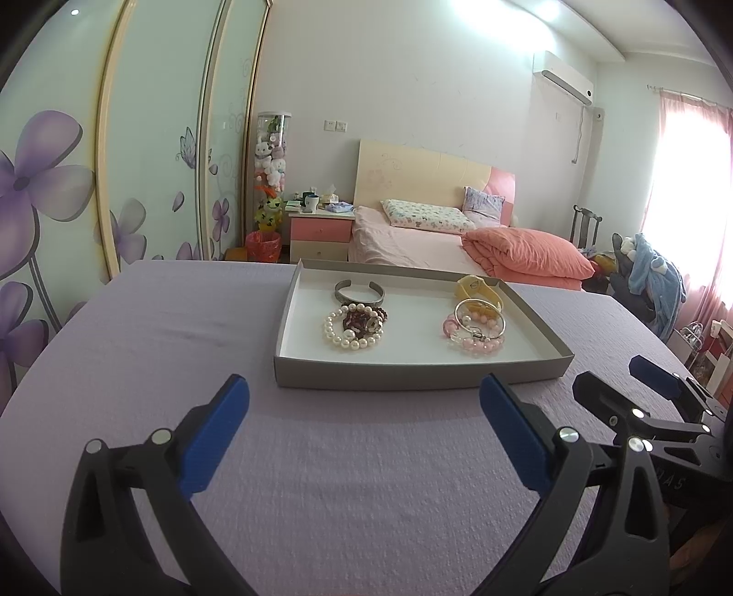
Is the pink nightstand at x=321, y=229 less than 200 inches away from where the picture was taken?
yep
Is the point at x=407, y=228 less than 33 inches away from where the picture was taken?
nope
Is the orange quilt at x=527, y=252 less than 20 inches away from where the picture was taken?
nope
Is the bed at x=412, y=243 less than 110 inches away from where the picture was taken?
yep
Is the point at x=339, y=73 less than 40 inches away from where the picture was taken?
nope
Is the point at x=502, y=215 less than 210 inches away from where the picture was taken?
yep
